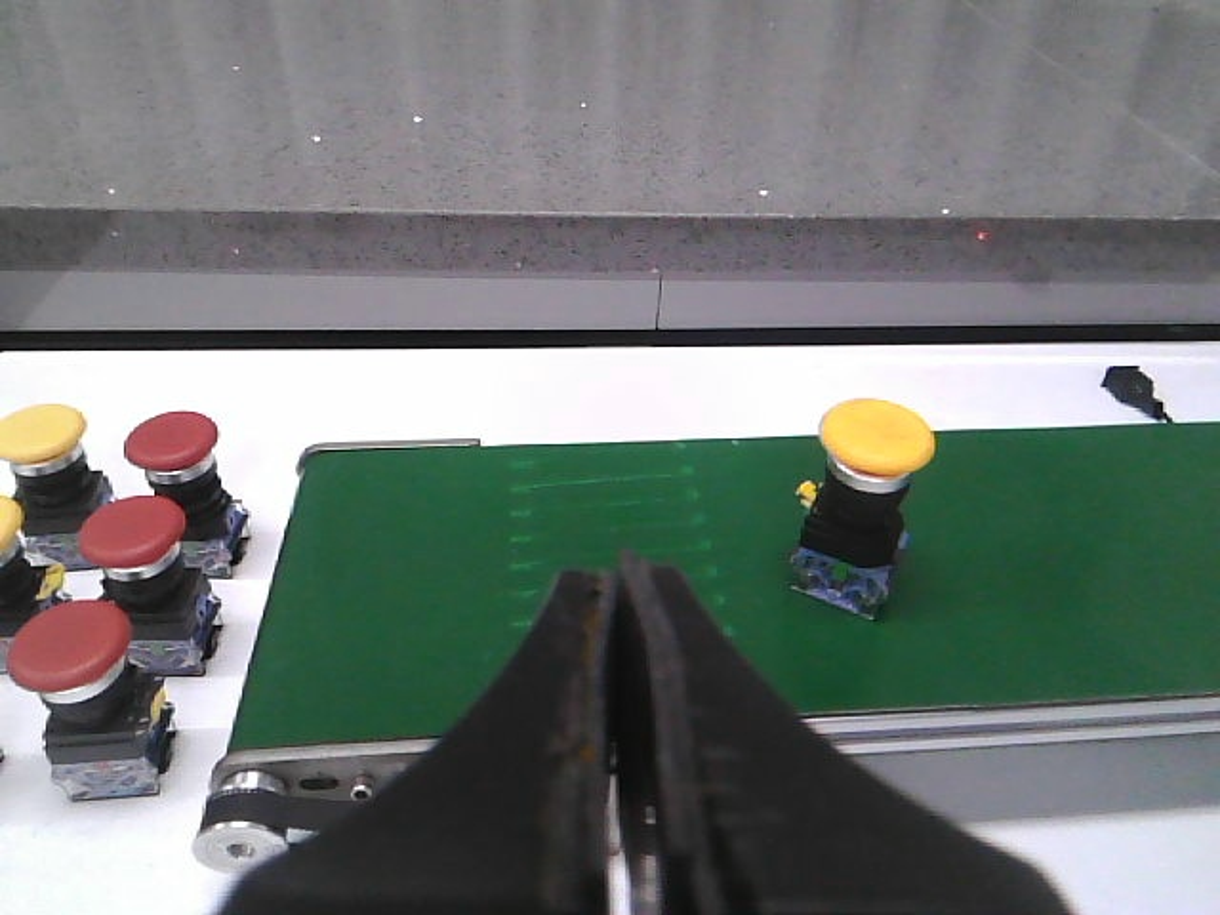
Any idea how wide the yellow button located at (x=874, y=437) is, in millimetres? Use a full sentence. The real-world width of the yellow button located at (x=874, y=437) is close to 38 mm.
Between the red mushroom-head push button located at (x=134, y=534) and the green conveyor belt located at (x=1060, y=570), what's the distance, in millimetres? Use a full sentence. A straight line from the red mushroom-head push button located at (x=134, y=534) to the green conveyor belt located at (x=1060, y=570) would be 360 mm long.
